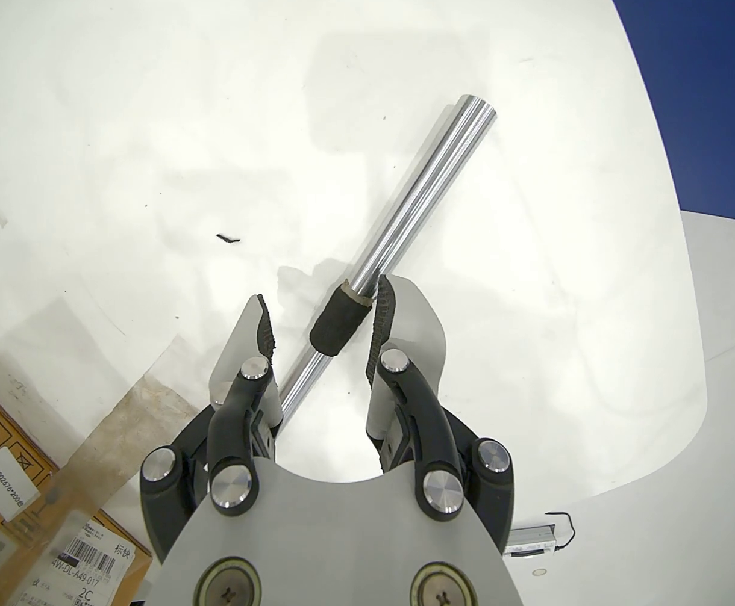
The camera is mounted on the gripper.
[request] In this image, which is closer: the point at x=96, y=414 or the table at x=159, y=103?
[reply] Going with the table at x=159, y=103.
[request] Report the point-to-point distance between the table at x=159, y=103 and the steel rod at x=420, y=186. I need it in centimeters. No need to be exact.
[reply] Estimated: 12 cm.
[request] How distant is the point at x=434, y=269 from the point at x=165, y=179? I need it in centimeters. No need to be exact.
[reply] Around 13 cm, point to point.
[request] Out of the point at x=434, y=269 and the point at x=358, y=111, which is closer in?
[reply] The closer one is the point at x=358, y=111.
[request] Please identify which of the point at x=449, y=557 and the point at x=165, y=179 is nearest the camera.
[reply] The point at x=449, y=557 is nearer.
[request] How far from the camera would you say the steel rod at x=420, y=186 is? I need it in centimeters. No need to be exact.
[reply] That's 12 cm.
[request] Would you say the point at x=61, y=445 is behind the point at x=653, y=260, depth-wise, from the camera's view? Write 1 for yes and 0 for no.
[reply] 1
